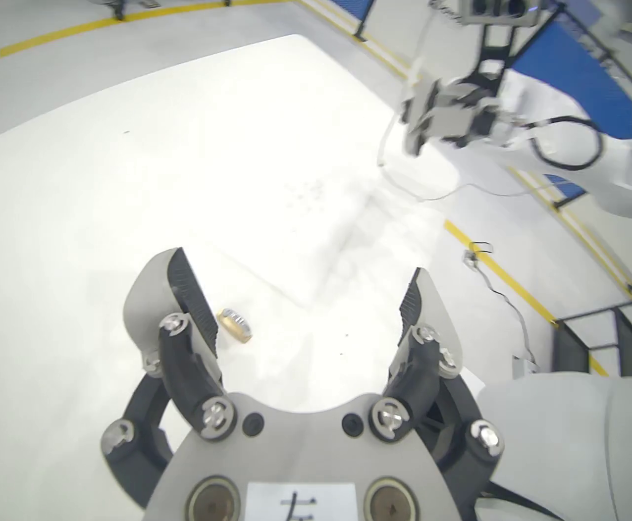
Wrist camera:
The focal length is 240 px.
Roughly how far is point [348, 205] from point [555, 190] in the actual scene?
[A] 2.07 m
[B] 3.38 m
[C] 1.26 m
B
Compare the depth of point [153, 12] and point [348, 205]; which is closer to the camera?
[A] point [348, 205]
[B] point [153, 12]
A
Given 1.4 m, is point [555, 190] nearer the camera than that?
[A] No
[B] Yes
A
From this vantage point, how far off is point [320, 120]?
[A] 0.21 m
[B] 0.32 m
[C] 0.75 m
[D] 0.49 m
D
At what distance from the camera does point [552, 285] appear?
[A] 0.35 m
[B] 1.93 m
[C] 0.62 m
[D] 1.10 m
B
